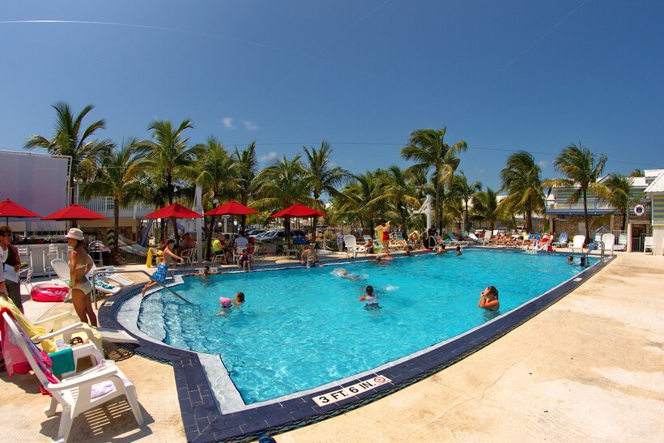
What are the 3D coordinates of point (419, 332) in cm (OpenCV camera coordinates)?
(192, 242, 767)

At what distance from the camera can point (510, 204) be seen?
26297 mm

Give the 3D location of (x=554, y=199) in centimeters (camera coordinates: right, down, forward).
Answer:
(1892, -183, 2977)

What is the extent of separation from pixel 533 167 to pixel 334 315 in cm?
2332

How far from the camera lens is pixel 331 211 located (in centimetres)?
3671

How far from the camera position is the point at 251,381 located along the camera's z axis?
5332 mm

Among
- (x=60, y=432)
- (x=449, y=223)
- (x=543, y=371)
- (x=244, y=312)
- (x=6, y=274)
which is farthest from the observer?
(x=449, y=223)

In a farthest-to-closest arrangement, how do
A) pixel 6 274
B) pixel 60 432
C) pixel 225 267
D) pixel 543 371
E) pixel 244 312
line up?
pixel 225 267
pixel 244 312
pixel 6 274
pixel 543 371
pixel 60 432

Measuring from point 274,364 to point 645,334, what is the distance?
5922 millimetres

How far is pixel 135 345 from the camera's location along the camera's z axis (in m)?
5.07

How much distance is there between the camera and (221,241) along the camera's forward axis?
1792 centimetres

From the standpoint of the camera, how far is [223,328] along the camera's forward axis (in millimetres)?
7577

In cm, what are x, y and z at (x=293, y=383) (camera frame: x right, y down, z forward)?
(-56, 239, 523)

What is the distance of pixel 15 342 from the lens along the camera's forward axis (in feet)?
11.3

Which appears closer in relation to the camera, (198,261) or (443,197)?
(198,261)

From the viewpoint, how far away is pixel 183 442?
9.35 feet

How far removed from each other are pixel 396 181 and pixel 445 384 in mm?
21975

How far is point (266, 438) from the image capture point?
112 inches

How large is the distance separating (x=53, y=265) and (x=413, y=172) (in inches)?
807

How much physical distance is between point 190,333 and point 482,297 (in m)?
6.89

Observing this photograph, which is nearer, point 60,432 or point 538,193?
point 60,432

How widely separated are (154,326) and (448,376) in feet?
19.6

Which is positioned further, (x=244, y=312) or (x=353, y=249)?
(x=353, y=249)
